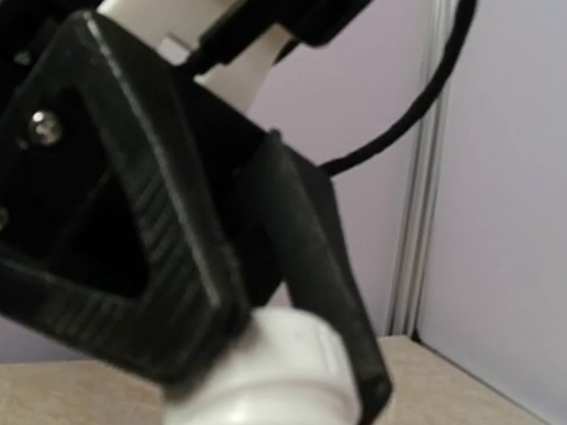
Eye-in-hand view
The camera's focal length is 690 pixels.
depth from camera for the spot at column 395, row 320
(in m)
I'd estimate 1.008 m.
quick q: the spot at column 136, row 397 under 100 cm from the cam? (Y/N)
Y
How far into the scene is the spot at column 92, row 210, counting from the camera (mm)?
It's 136 mm away.
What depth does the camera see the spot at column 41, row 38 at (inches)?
Roughly 5.9 in from the viewpoint.
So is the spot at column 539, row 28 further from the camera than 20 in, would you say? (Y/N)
Y
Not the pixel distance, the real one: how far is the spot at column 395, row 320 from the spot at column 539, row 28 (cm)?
The distance is about 46.2 cm.
